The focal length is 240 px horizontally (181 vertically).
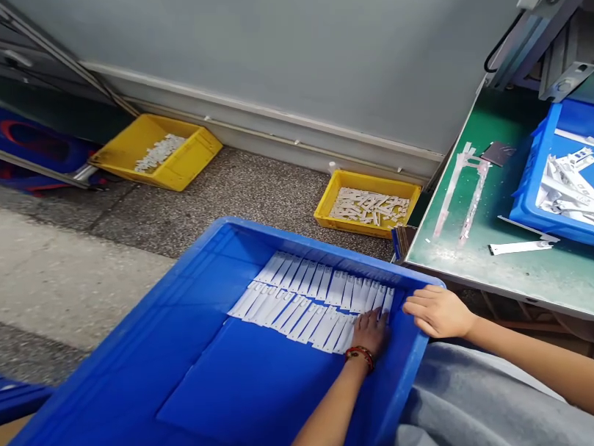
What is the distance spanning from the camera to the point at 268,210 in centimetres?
156.3

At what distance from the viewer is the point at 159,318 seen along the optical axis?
47.3 cm

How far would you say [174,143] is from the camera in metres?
2.032

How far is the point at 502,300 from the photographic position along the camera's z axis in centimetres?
81.5

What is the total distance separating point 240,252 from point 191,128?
153.3cm

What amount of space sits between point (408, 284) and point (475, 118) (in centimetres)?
54.9

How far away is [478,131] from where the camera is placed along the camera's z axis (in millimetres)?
432

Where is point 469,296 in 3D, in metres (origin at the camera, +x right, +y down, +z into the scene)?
(0.829, 0.490, 0.977)

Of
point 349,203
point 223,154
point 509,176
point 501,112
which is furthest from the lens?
point 223,154

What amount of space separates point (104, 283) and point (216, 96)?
56.63 inches

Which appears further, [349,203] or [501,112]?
[349,203]

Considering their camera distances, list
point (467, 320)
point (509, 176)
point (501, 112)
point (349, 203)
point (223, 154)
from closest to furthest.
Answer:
1. point (467, 320)
2. point (509, 176)
3. point (501, 112)
4. point (349, 203)
5. point (223, 154)

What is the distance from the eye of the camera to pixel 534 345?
199 millimetres

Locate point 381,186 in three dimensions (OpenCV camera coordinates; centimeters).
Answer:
(47.5, -28.8, 132.4)

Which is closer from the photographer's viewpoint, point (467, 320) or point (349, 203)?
point (467, 320)

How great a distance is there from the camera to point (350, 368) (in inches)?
16.28

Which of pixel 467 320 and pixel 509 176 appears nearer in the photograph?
pixel 467 320

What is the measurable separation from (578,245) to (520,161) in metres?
0.246

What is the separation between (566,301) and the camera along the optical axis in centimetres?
25.5

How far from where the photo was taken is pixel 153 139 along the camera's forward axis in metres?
2.005

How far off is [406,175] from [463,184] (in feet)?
2.727

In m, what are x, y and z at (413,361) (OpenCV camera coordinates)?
(0.155, 0.259, 0.295)

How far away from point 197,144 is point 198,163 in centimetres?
14.5
